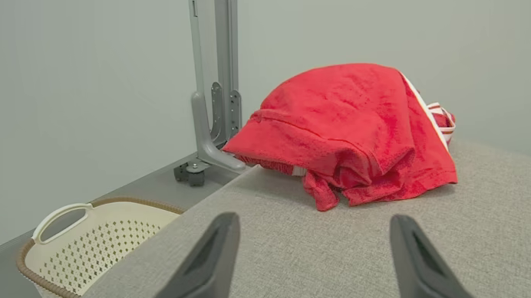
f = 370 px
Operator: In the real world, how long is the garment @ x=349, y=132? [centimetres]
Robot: Around 22.2 centimetres
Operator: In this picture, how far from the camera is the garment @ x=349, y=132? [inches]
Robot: Around 13.3 inches
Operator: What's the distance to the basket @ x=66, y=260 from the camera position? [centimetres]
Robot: Around 65.1 centimetres
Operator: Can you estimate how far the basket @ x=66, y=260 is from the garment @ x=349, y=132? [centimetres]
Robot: Around 57.8 centimetres
